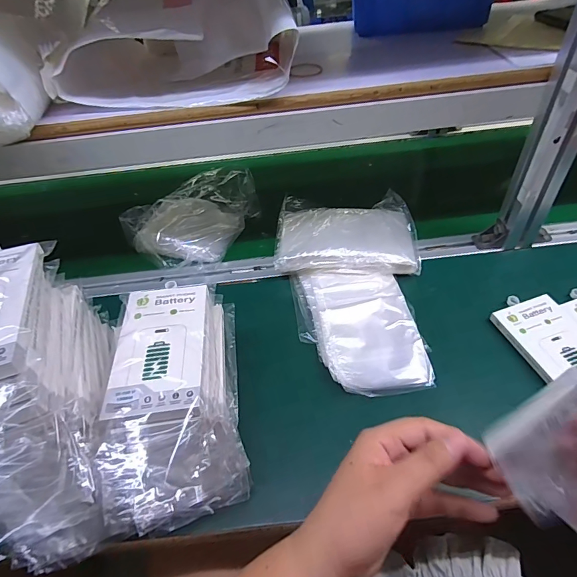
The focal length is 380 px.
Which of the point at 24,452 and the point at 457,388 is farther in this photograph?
the point at 457,388

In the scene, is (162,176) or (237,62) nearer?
(237,62)

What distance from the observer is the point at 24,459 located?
254 millimetres

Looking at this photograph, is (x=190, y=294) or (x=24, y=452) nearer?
(x=24, y=452)

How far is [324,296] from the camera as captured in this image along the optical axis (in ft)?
1.621

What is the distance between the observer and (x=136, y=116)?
1.348 ft

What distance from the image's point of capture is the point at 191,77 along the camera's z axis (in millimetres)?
452

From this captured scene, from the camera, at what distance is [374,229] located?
1.759 feet

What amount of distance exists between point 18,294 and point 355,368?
1.041 feet

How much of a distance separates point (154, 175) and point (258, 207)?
26.7 centimetres

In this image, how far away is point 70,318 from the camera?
0.350 metres

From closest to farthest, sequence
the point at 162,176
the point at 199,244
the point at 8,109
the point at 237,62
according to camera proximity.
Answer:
the point at 8,109 → the point at 237,62 → the point at 199,244 → the point at 162,176

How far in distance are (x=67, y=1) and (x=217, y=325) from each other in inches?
19.12

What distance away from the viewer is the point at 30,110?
1.235 ft

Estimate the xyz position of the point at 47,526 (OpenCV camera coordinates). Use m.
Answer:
(-0.174, 0.171, 0.297)

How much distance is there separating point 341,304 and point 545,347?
0.742 feet

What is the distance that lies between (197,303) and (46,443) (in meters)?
0.164

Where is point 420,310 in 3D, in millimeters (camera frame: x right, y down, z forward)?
(170, 26, 494)

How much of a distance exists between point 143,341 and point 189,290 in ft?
0.228

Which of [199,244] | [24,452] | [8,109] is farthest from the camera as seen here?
[199,244]

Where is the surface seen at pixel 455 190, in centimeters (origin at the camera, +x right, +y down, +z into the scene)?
(33.9, -20.1, 75.6)

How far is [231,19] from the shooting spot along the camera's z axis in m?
0.394

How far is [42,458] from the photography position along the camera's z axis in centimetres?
25.8
